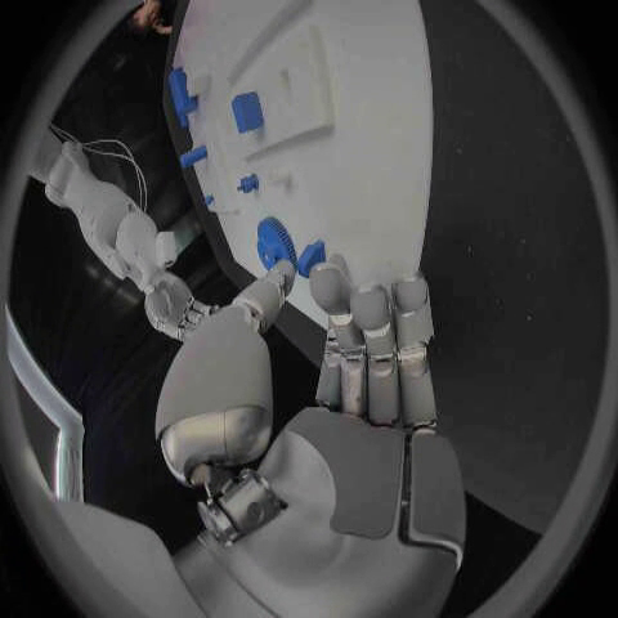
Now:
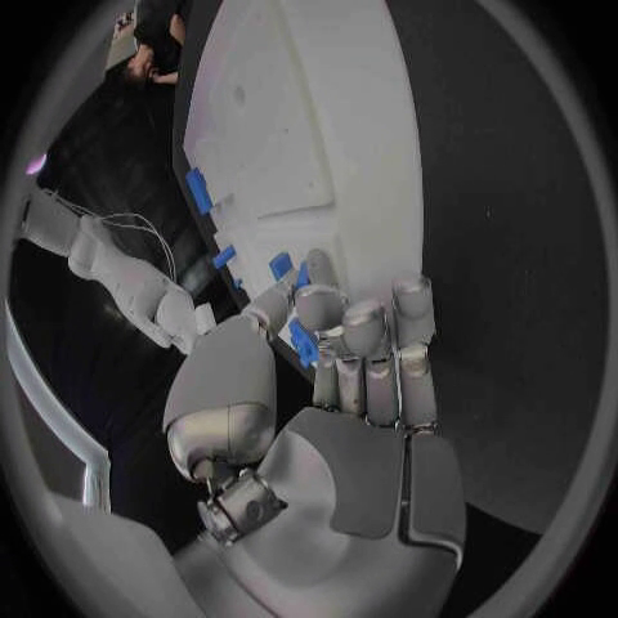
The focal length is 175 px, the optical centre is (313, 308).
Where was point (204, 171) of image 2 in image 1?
[187, 67]
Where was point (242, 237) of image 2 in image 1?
[215, 126]
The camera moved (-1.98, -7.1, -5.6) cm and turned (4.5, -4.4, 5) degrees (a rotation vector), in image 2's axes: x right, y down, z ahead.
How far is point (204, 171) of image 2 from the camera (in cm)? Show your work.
Match in image 1: (187, 67)
Lens distortion: too large to triangulate
Depth by eye ≈ 19.1 cm
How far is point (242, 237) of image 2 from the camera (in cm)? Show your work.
Match in image 1: (215, 126)
Lens distortion: too large to triangulate
Depth by eye ≈ 22.1 cm
